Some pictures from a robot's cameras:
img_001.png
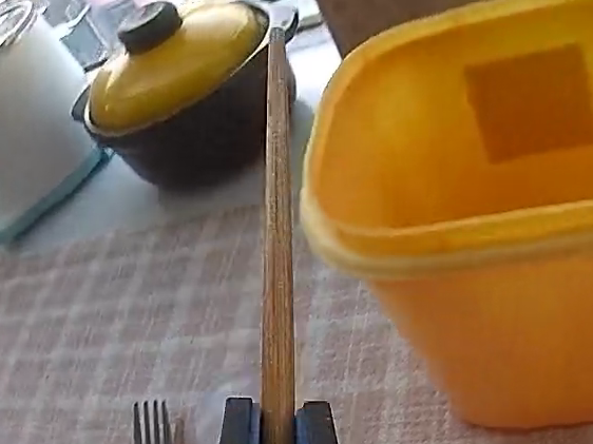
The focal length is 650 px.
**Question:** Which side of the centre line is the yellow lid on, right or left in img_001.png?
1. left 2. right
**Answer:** 1

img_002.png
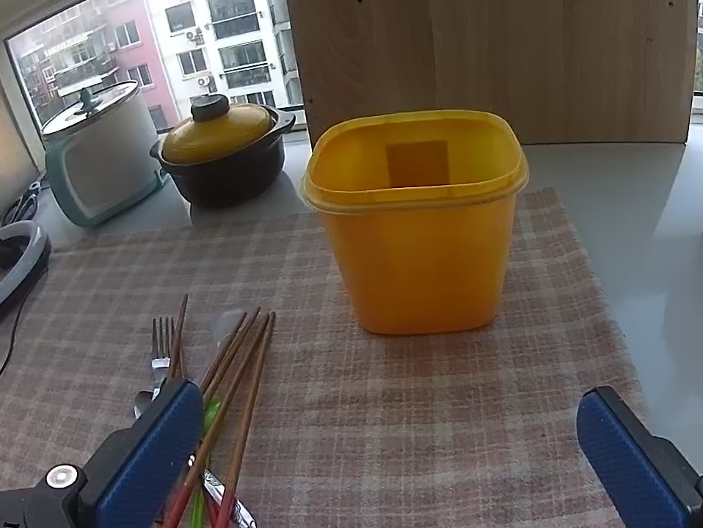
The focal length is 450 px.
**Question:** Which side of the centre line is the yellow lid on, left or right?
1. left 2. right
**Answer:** 1

